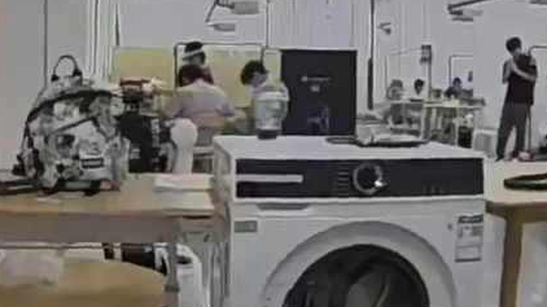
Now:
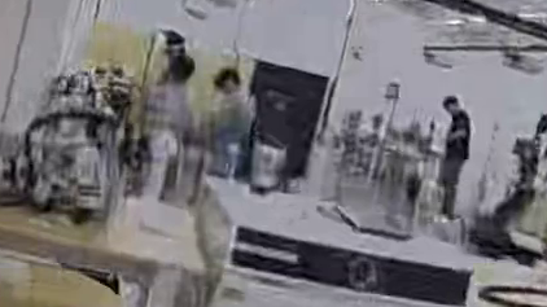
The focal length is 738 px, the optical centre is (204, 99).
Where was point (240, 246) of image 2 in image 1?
[243, 178]
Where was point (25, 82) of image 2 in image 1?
hidden
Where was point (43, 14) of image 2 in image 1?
[61, 51]
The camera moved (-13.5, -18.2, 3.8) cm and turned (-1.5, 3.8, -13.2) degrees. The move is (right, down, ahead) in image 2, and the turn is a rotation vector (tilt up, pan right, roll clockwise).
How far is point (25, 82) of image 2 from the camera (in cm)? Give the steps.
Match in image 1: hidden, so can't triangulate
Depth by eye ~ 629.1 cm
